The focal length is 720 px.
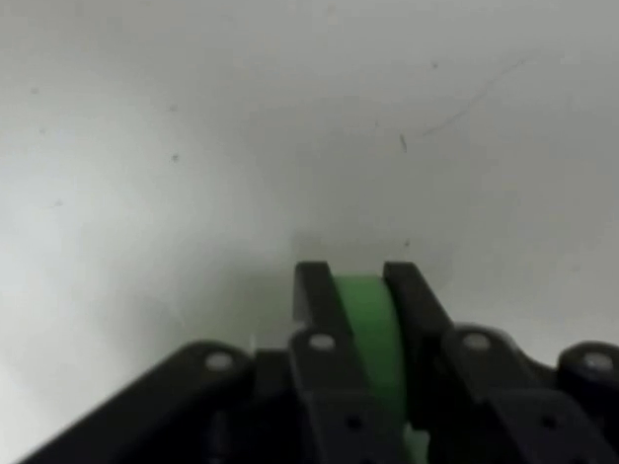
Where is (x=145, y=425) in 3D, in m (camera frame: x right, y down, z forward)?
(-0.023, 0.028, 0.101)

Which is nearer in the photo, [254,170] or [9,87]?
[9,87]

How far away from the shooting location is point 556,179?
16.8 centimetres

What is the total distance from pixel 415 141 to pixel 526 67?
0.090 ft

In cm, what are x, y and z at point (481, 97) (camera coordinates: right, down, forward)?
(3.7, -2.9, 16.3)

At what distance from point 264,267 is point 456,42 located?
0.064m

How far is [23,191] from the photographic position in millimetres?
151

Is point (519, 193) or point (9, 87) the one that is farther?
point (519, 193)

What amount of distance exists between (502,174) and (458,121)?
16mm

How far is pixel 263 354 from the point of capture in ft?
0.432

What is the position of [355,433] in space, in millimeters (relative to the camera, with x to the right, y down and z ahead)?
(6, 26, 96)

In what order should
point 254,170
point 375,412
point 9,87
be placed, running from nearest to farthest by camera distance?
point 375,412, point 9,87, point 254,170

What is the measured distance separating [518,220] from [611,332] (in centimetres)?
3.4

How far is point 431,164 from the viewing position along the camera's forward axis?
16.7 centimetres

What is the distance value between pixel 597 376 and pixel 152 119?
9.9 cm

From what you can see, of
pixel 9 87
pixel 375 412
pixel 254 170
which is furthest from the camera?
pixel 254 170

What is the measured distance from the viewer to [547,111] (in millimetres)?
164

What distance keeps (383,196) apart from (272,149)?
27 mm

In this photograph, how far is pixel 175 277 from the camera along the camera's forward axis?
0.165 metres

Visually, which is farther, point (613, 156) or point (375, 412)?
point (613, 156)

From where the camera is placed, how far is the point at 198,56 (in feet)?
0.502

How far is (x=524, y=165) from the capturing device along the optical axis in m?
0.167

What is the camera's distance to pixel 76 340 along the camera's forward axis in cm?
16.2
